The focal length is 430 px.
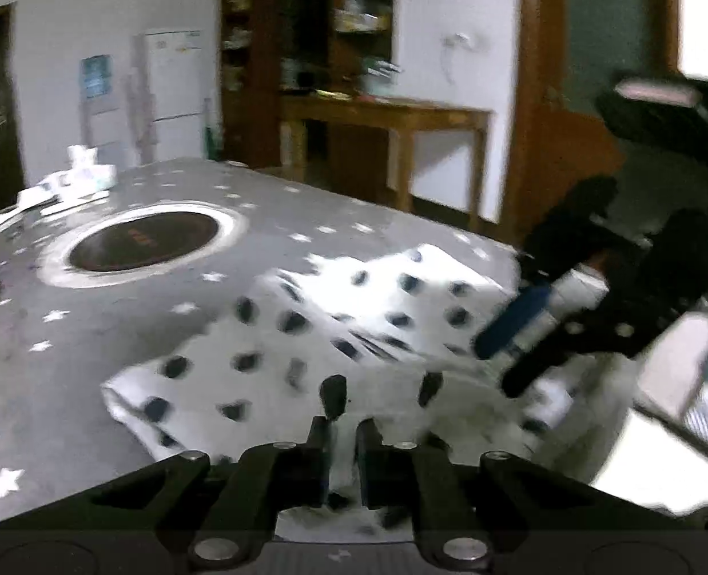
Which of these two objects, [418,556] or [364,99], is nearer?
[418,556]

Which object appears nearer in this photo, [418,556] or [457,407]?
[418,556]

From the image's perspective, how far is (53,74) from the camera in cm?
275.0

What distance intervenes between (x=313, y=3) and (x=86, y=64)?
7.186 feet

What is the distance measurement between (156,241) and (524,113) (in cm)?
204.9

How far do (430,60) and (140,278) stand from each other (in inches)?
93.14

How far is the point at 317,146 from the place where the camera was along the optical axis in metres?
3.756

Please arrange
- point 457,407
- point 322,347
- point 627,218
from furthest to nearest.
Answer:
point 322,347, point 457,407, point 627,218

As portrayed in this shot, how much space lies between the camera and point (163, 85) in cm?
312.6

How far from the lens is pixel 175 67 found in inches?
123.51

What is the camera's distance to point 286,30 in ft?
12.254

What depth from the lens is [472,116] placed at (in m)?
1.965

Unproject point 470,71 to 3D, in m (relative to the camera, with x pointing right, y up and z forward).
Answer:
(0.654, 1.226, 2.112)

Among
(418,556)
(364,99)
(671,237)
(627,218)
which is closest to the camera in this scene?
(418,556)

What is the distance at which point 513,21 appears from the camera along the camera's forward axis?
5.972ft

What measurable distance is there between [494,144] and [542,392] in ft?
7.142

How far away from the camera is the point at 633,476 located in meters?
0.904

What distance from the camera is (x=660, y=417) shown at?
1060 millimetres

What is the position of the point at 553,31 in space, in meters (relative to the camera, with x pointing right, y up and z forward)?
(1.085, 1.419, 1.823)

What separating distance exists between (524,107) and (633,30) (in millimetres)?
823

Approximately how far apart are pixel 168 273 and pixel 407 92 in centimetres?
239.3

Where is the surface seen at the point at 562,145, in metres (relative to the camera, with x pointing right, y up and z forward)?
(1.152, 0.807, 2.070)

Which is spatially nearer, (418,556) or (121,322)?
(418,556)
